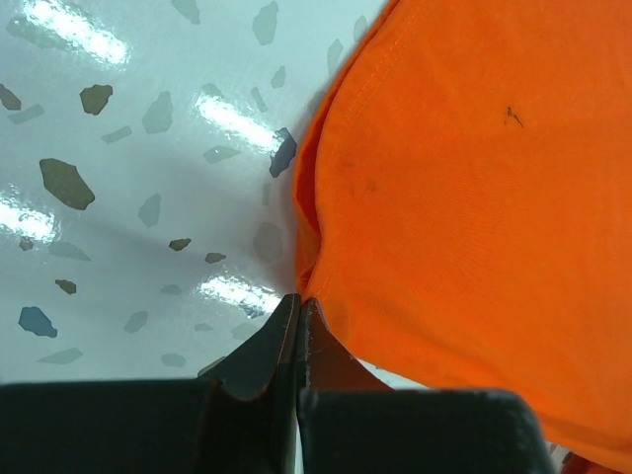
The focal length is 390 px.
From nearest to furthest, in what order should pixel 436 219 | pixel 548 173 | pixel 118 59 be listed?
pixel 118 59
pixel 436 219
pixel 548 173

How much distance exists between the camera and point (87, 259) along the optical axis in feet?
0.493

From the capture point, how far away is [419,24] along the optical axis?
186mm

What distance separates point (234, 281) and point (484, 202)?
0.160 metres

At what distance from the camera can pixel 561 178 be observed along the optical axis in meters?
0.268

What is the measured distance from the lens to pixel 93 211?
14.7 centimetres

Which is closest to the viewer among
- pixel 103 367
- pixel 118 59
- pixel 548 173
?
pixel 118 59

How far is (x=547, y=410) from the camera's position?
0.325 m

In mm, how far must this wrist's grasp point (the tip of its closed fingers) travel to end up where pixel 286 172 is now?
63

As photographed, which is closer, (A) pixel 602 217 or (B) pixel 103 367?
(B) pixel 103 367

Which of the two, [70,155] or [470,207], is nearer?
[70,155]

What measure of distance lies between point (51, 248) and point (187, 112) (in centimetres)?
7.3

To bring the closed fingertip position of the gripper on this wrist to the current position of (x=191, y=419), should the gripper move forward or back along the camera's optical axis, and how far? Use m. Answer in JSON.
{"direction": "back", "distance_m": 0.116}

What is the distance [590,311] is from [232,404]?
38.0 cm

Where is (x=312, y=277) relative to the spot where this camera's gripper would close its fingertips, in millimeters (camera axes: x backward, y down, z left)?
(-36, -6, -3)

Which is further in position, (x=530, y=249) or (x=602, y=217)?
(x=602, y=217)

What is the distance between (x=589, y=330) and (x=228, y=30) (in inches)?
14.51

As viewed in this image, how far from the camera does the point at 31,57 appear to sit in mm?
127

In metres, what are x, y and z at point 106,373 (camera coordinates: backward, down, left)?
(-0.165, 0.058, 0.093)

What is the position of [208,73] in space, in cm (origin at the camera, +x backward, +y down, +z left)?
(-15.2, -6.6, 4.5)

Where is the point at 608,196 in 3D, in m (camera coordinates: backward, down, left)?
(-0.299, -0.035, -0.225)

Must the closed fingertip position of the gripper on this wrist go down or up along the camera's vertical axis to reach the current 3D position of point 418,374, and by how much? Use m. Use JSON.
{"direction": "down", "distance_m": 0.061}

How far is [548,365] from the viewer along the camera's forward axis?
317 millimetres

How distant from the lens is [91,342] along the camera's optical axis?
6.25 inches

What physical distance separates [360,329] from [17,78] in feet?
0.595

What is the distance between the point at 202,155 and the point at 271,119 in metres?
0.033

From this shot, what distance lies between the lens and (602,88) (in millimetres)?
260
